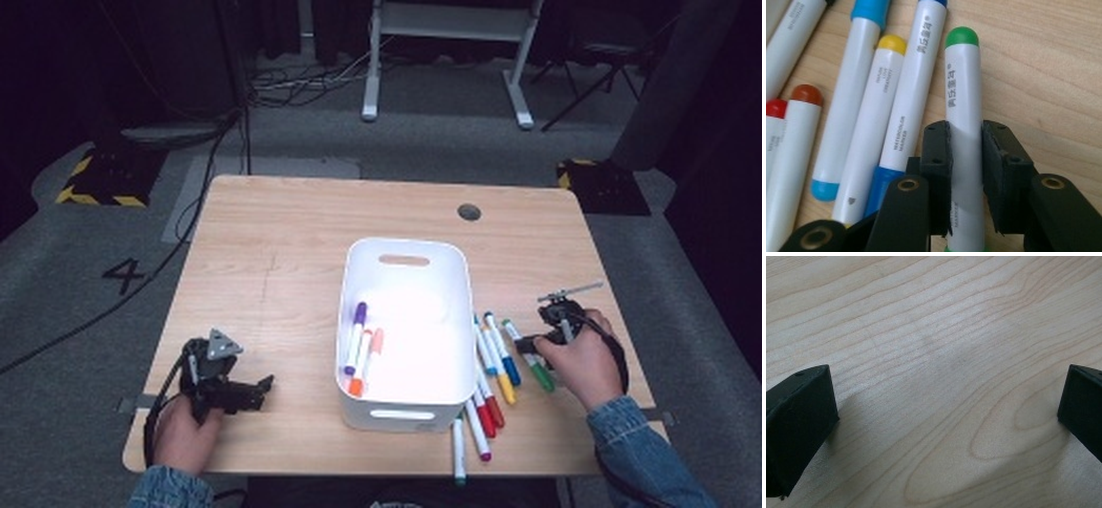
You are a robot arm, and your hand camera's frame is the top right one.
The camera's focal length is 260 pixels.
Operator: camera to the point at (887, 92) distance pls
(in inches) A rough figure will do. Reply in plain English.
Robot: Relative to the camera, the point at (887, 92) sits at a depth of 5 inches.
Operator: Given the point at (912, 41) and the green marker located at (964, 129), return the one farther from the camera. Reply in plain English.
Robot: Of the point at (912, 41) and the green marker located at (964, 129), the one farther from the camera is the point at (912, 41).
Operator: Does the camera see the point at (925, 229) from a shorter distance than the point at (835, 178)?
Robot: Yes.
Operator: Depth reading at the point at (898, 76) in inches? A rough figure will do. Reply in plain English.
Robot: From where the picture was taken, the point at (898, 76) is about 5 inches away.
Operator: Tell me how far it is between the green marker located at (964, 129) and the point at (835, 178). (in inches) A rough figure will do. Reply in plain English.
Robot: The actual distance between the green marker located at (964, 129) and the point at (835, 178) is close to 3 inches.
